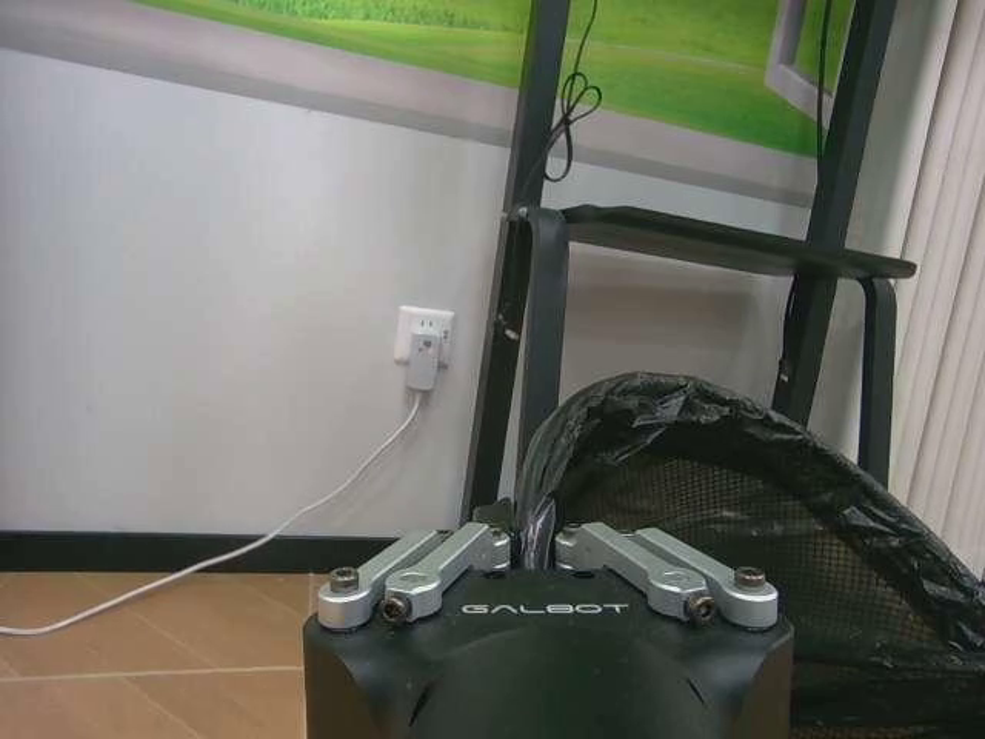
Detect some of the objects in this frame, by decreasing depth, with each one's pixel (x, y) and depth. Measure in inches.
- white vertical blind: [938, 470], 41.5 in
- white wall outlet: [411, 319], 36.1 in
- white power adapter: [422, 367], 35.7 in
- black cable: [579, 99], 33.2 in
- black metal stand: [533, 250], 27.4 in
- black plastic trash bag: [888, 624], 10.6 in

